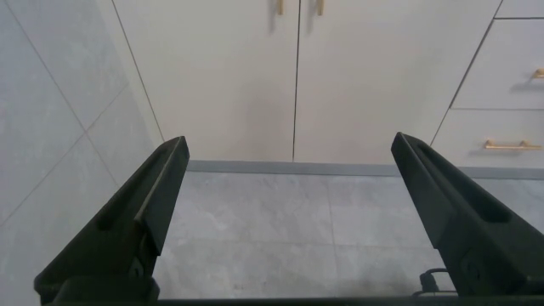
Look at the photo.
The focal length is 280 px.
If I'm looking through this camera, how far away is the double cabinet doors at (297,76) (mm)? -> Approx. 704 millimeters
If I'm looking through this camera, how far away is pixel (479,36) (mm)? -> Approx. 604 millimeters
If I'm looking through this camera, how far away is pixel (63,74) (mm)? -> Approx. 532 millimeters
If I'm looking through this camera, how far away is pixel (357,135) (mm)? -> Approx. 823 millimeters
If I'm looking through this camera, how far away is pixel (418,246) (mm)? -> Approx. 815 millimeters
If I'm looking through this camera, how far away is pixel (330,113) (mm)? -> Approx. 776 millimeters
